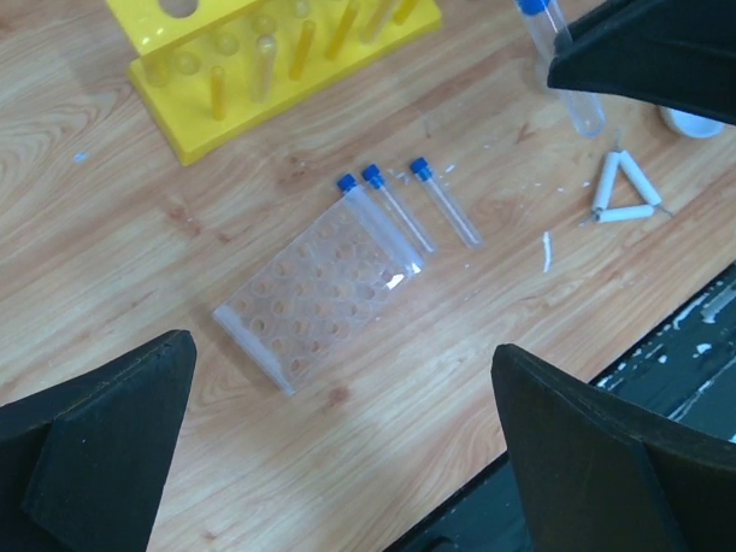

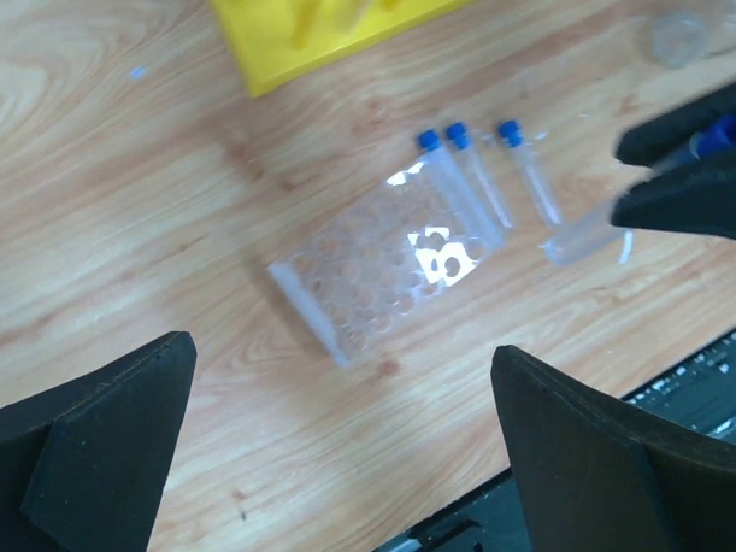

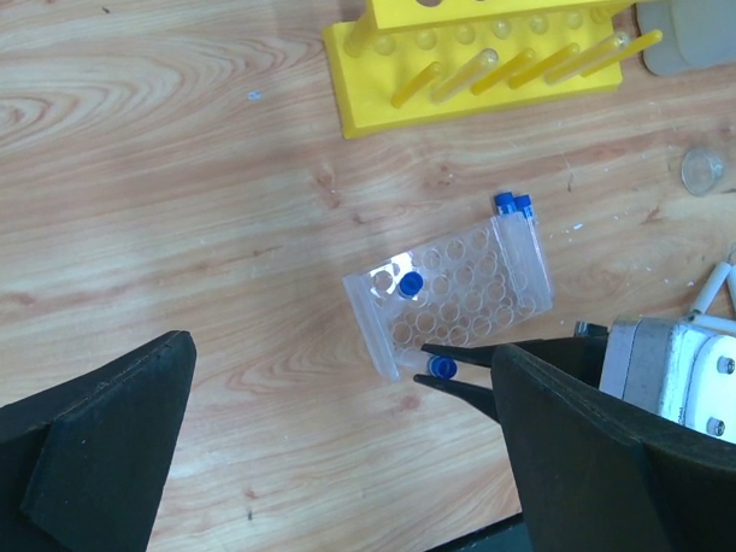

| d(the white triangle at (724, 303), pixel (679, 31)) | 9 in |
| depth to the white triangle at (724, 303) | 19 in |
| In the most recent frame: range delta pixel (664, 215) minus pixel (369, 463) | 3 in |
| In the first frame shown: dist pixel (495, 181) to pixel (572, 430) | 14 in |
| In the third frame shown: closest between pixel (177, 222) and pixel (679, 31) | Pixel (177, 222) |
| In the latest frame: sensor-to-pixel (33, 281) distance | 12 in |
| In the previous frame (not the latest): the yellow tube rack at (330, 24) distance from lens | 13 in |
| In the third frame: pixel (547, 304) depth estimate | 17 in |
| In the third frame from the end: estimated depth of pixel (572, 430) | 4 in |
